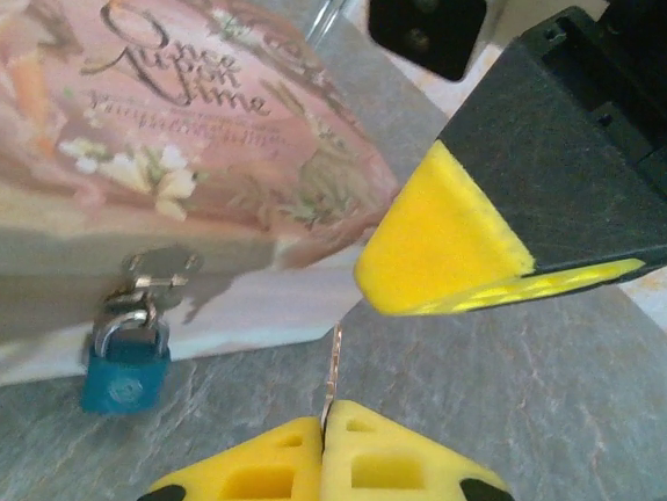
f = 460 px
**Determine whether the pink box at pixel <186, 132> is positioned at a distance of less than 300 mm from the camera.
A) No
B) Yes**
B) Yes

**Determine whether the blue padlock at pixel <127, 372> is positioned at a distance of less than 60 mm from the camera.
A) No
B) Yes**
A) No

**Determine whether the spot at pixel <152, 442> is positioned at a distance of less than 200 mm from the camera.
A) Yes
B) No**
A) Yes

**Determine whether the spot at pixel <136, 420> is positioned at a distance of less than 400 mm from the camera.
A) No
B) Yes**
B) Yes

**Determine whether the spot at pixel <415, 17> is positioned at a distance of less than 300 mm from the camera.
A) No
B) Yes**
B) Yes

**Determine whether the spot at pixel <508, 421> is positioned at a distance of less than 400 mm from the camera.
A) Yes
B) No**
A) Yes

